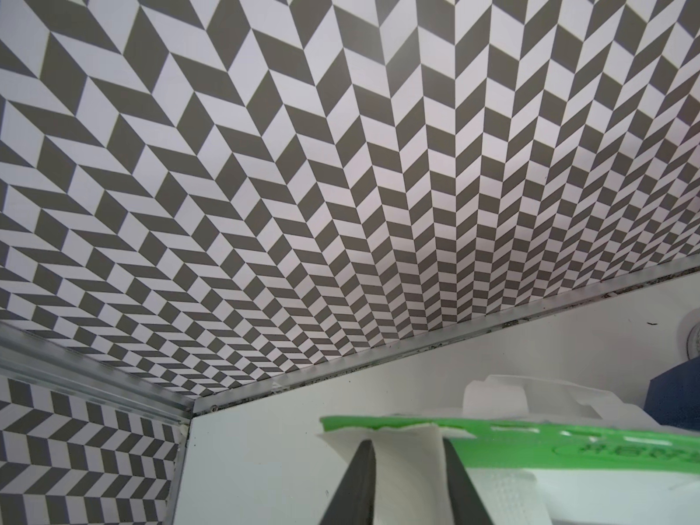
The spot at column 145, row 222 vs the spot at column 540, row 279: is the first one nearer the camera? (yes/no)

yes

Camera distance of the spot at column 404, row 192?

About 28.6 centimetres from the camera.

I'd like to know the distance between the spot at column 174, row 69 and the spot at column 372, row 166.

It's about 14.5 centimetres.

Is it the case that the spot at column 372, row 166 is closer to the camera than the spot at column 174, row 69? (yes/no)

no

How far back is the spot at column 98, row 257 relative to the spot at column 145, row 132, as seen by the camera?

7.6 centimetres, approximately.

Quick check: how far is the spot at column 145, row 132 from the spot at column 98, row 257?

14.4 centimetres

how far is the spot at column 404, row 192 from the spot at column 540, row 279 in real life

It's about 26.7 centimetres.

